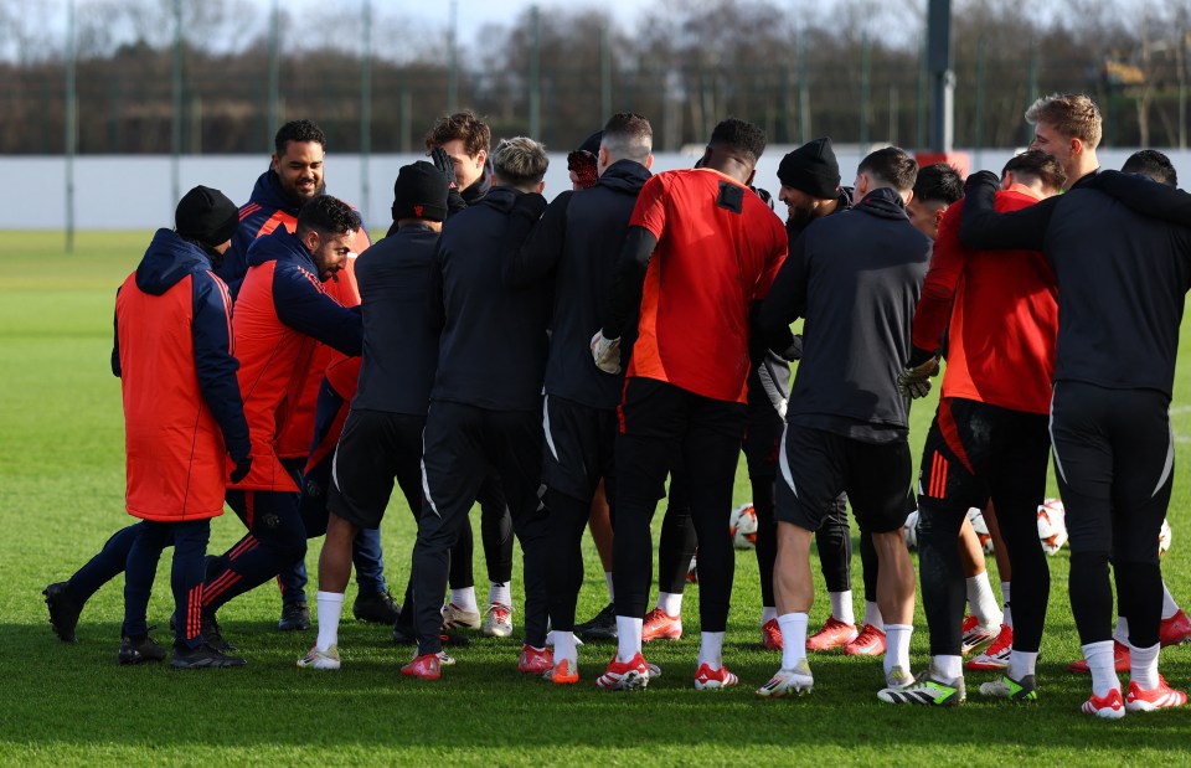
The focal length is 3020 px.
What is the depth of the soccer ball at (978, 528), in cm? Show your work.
Endpoints: (971, 508), (990, 552)
True span: about 26.0 cm
Span in the image = sqrt((990 - 971)^2 + (552 - 508)^2) = 48 px
Depth = focal length * true span / span in the image = 3020 * 26.0 / 48 = 1635.8 cm
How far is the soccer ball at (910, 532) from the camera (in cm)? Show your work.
Endpoints: (912, 510), (910, 548)
True span: about 21.1 cm
Span in the image = sqrt((912 - 910)^2 + (548 - 510)^2) = 38 px
Depth = focal length * true span / span in the image = 3020 * 21.1 / 38 = 1676.9 cm
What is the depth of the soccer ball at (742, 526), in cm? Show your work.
Endpoints: (746, 502), (746, 549)
True span: about 26.8 cm
Span in the image = 549 - 502 = 47 px
Depth = focal length * true span / span in the image = 3020 * 26.8 / 47 = 1722.0 cm
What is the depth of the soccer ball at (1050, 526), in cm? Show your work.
Endpoints: (1047, 498), (1056, 554)
True span: about 30.6 cm
Span in the image = sqrt((1056 - 1047)^2 + (554 - 498)^2) = 57 px
Depth = focal length * true span / span in the image = 3020 * 30.6 / 57 = 1621.3 cm
